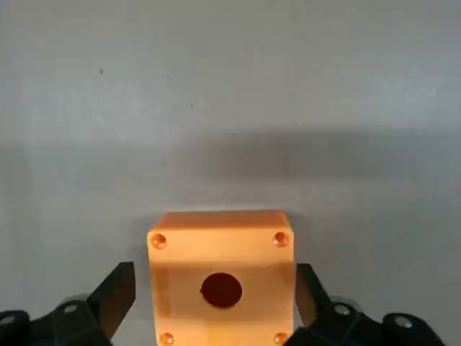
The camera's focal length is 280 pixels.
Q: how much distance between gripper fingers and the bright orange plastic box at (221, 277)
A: 6mm.
